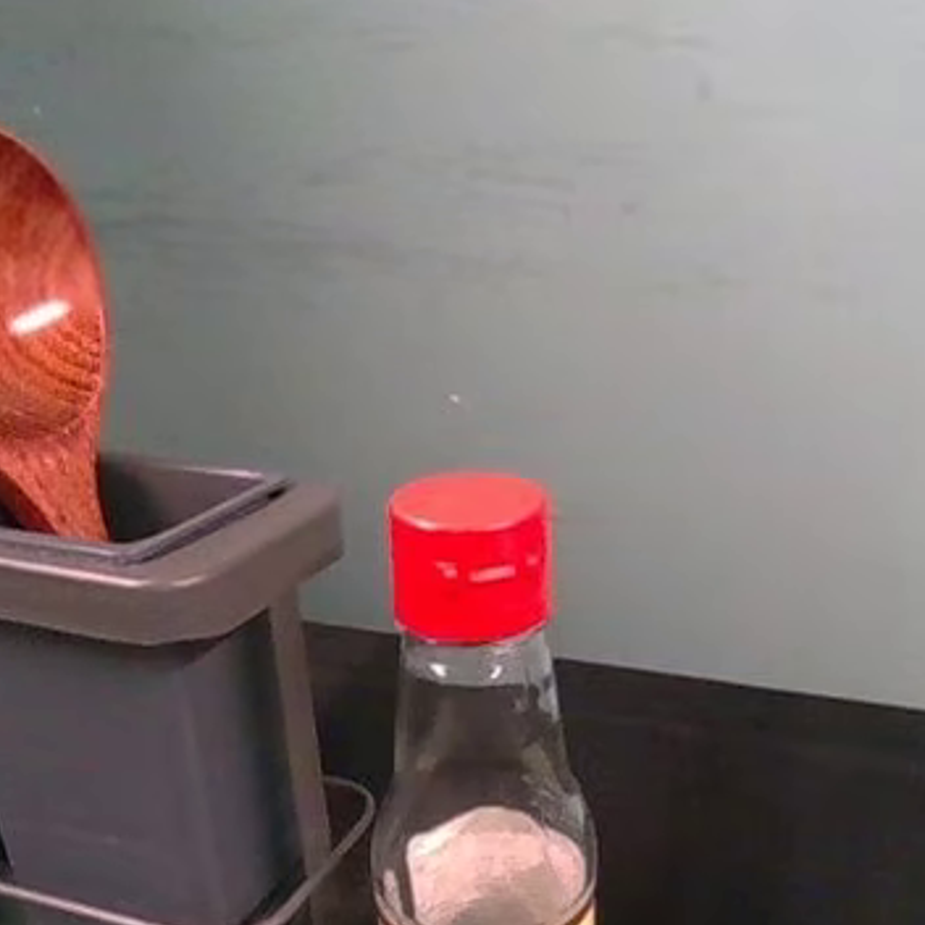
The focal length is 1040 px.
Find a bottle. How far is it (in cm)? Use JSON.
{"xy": [484, 852], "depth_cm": 20.0}
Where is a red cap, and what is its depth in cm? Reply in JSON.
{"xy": [471, 532], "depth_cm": 17.2}
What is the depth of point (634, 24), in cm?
63.6
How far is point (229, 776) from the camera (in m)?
0.212
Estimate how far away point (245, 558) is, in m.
0.187
